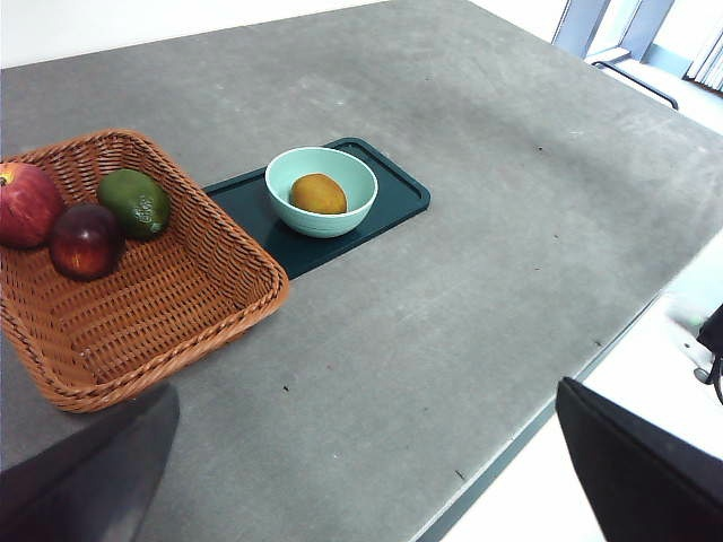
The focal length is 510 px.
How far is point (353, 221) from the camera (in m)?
0.55
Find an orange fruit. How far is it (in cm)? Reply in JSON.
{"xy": [319, 192], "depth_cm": 54.5}
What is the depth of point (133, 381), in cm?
35.7
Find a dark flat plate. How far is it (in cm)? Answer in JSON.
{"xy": [390, 192], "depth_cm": 64.0}
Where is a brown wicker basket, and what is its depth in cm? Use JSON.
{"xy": [125, 283], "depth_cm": 47.1}
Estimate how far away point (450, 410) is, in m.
0.45
